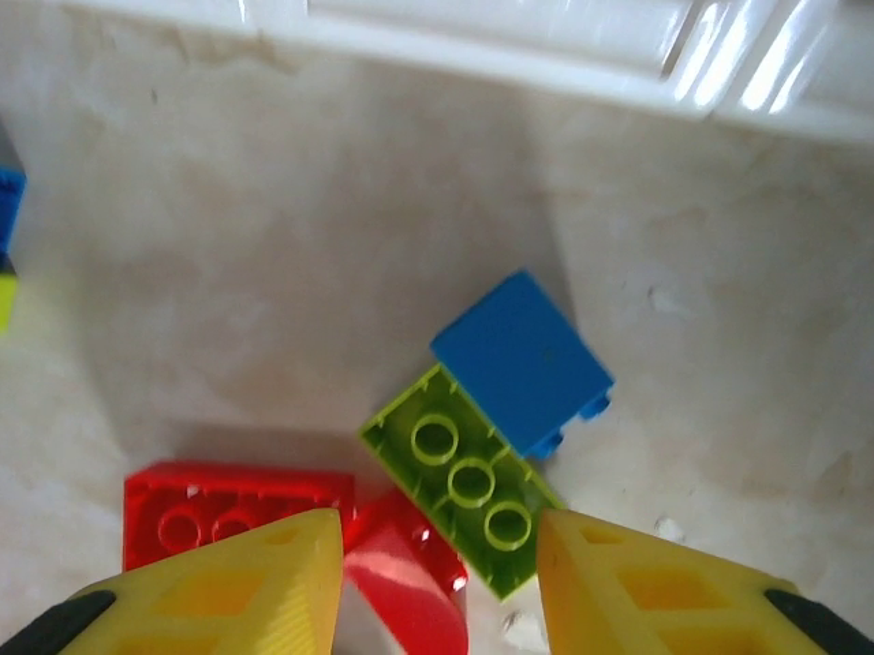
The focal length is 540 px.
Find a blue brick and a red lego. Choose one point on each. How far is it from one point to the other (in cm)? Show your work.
Blue brick: pixel (514, 354), depth ≈ 13.8 cm
Red lego: pixel (183, 505), depth ≈ 15.3 cm
Gap across the image ≈ 10.2 cm
Depth gap = 15.3 − 13.8 = 1.5 cm
Total distance = √(gap across the image² + depth gap²) = √(10.2² + 1.5²) = 10.3 cm
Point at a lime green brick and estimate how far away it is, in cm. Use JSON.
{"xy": [481, 494], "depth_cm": 15.1}
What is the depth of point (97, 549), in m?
0.18
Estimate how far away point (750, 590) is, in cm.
6.4
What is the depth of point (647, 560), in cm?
7.1
